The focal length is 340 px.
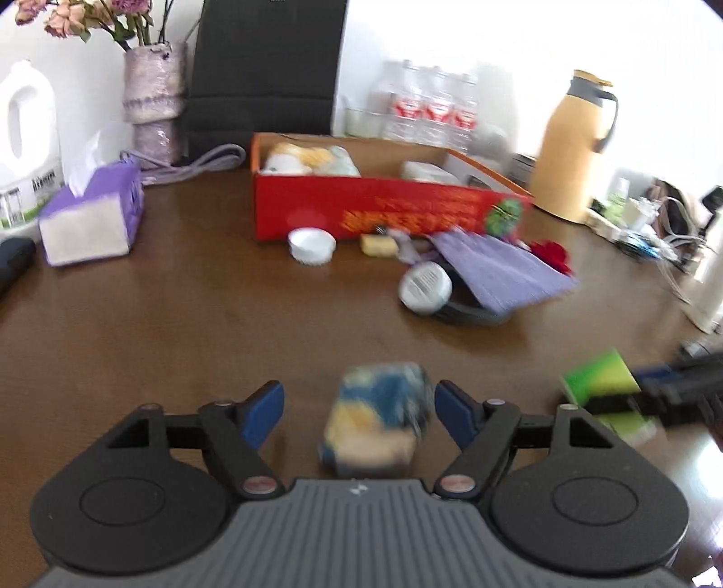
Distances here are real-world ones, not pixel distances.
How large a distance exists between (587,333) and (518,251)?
108 mm

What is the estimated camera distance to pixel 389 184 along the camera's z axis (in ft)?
0.990

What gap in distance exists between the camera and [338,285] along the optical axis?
0.276m

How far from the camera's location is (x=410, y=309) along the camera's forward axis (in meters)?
0.260

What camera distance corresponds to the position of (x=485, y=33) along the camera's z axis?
0.508 m

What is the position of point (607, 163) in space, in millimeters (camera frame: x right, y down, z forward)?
(712, -399, 718)

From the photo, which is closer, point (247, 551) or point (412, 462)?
point (247, 551)

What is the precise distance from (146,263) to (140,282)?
3.0 centimetres

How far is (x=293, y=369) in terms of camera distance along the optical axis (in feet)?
0.658

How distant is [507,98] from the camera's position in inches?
23.89

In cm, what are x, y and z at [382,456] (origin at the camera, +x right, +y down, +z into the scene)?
(0.9, 6.3, 13.0)

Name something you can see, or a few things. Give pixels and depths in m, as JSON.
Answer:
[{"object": "red cardboard box", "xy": [384, 215], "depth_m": 0.323}, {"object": "plush toy", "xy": [312, 156], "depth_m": 0.434}, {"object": "purple tissue box", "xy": [91, 213], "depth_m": 0.230}, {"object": "white pack", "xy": [425, 172], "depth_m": 0.459}]

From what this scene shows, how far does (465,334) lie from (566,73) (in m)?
0.785

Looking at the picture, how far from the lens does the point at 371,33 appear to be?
1.639 feet

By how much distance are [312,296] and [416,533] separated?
22.4cm

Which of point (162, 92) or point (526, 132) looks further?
point (526, 132)

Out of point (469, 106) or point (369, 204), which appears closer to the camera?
point (369, 204)

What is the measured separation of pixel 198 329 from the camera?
215mm
